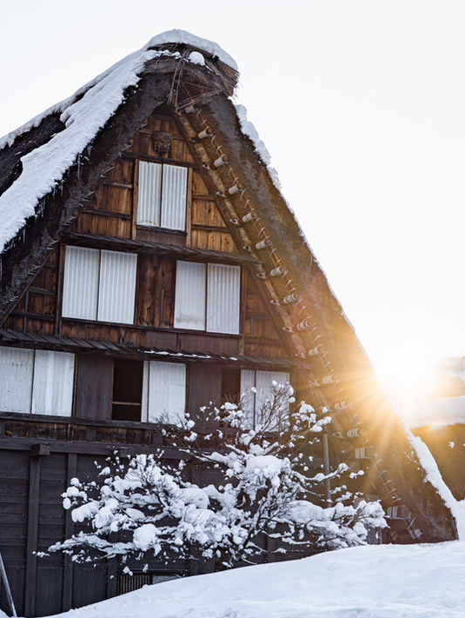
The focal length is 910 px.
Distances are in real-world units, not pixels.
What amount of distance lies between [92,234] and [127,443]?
11.1 ft

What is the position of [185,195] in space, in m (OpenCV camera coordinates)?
(-0.80, -1.95, 15.57)

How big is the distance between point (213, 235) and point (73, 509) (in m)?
5.40

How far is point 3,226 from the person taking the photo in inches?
492

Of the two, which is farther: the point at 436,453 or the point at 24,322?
the point at 436,453

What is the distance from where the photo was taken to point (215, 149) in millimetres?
15353

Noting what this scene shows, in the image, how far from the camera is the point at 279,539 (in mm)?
15128

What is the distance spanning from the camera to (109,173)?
593 inches

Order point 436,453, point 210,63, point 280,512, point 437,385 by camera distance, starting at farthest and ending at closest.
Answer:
1. point 437,385
2. point 436,453
3. point 210,63
4. point 280,512

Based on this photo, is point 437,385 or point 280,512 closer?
point 280,512

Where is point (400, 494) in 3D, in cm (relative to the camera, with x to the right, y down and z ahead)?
(270, 298, 1470)

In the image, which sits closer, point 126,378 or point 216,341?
point 216,341

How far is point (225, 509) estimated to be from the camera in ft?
40.5

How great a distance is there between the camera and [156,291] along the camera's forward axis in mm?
15220

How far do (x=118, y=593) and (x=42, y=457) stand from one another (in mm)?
2450

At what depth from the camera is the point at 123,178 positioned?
15210 mm

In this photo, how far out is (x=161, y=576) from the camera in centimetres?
1451

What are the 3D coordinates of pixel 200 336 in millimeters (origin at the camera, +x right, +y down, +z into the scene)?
(-542, 468, 15321)

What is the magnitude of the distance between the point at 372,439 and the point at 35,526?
18.1 ft

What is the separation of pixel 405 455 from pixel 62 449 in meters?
5.44

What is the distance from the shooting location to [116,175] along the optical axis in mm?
15154

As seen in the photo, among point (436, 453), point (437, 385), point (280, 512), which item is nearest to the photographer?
point (280, 512)

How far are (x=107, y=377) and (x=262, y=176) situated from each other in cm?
415
